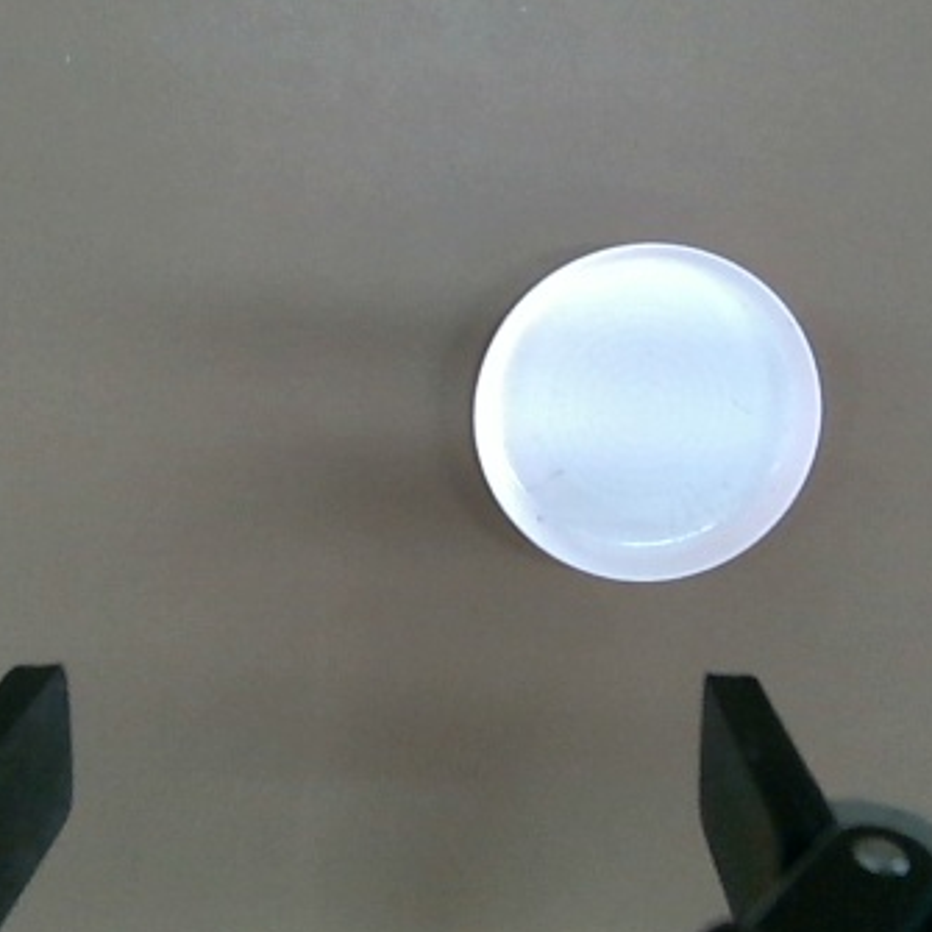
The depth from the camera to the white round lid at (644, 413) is 23.2 inches.
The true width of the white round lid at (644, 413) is 7.3 inches.
